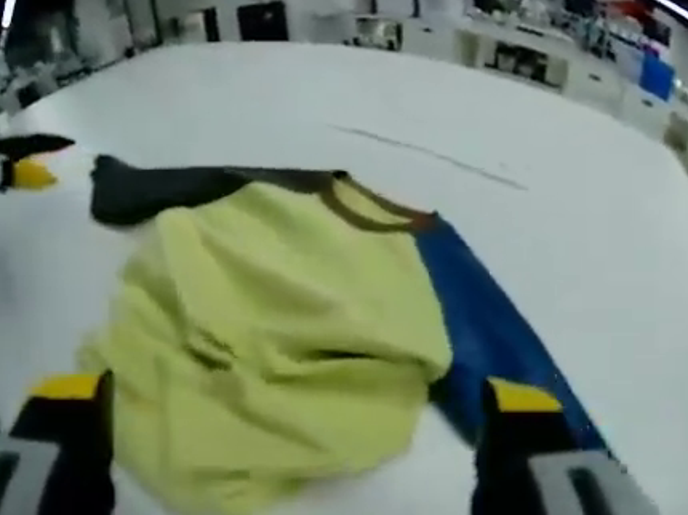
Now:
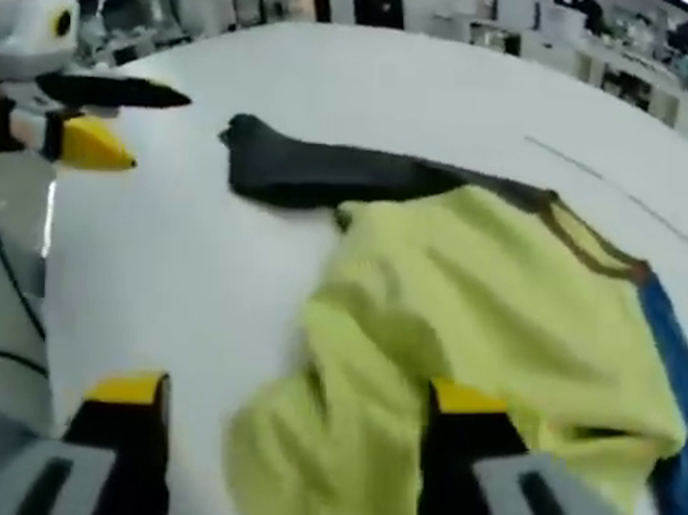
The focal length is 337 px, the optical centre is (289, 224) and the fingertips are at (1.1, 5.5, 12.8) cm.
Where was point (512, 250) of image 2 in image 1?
[282, 226]
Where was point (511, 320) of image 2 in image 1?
[265, 281]
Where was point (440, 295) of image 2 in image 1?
[207, 272]
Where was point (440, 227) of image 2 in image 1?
[219, 220]
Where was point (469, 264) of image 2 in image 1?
[235, 244]
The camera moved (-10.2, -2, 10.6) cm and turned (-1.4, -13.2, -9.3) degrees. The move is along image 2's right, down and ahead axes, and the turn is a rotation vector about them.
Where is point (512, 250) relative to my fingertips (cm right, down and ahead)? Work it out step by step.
Match in image 1: (282, 226)
Lens distortion: too large to triangulate
Depth by eye ≈ 21.6 cm
Right of the camera ≈ 17.0 cm
Down from the camera ≈ 1.9 cm
From the fingertips = (right, down, depth) - fingertips = (17.0, 1.9, 21.6) - (1.1, 5.5, 12.8) = (15.9, -3.6, 8.8) cm
Between the fingers? no
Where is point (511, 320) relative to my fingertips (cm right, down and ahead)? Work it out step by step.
Match in image 1: (265, 281)
Lens distortion: too large to triangulate
Depth by eye ≈ 16.6 cm
Right of the camera ≈ 13.4 cm
Down from the camera ≈ 5.8 cm
From the fingertips = (right, down, depth) - fingertips = (13.4, 5.8, 16.6) - (1.1, 5.5, 12.8) = (12.3, 0.3, 3.8) cm
Between the fingers? no
